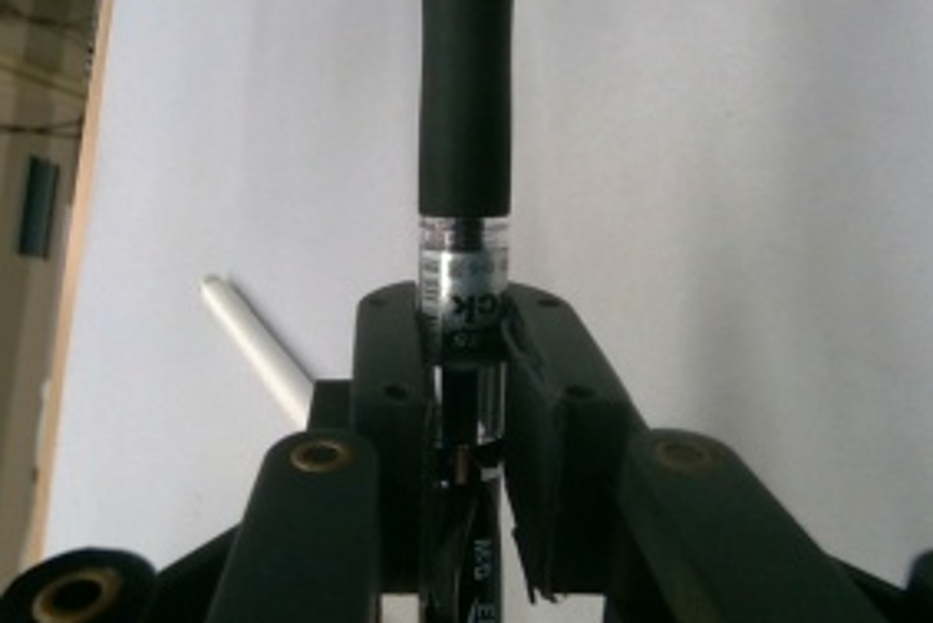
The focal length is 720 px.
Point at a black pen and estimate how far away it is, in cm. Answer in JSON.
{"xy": [463, 120], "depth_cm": 8.7}
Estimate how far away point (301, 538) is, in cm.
6.1
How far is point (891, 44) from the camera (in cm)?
12.8
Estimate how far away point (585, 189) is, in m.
0.17
